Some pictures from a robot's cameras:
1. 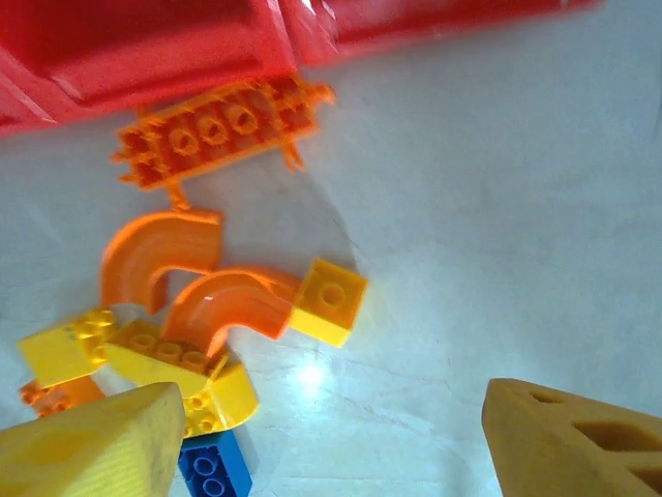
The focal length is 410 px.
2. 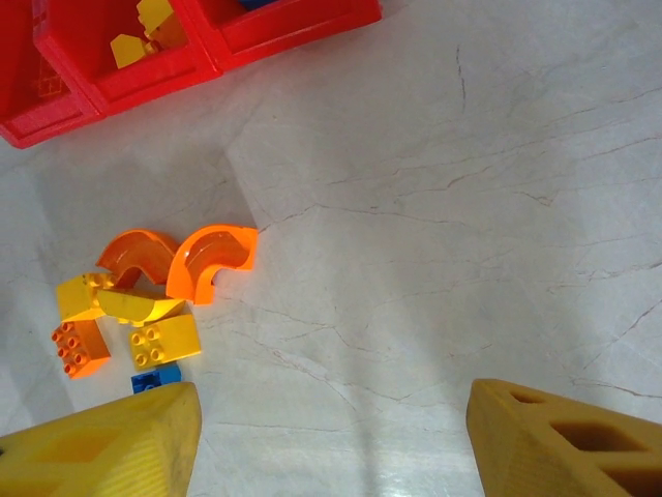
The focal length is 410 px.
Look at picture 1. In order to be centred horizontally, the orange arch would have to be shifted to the right.
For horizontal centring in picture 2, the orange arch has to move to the right.
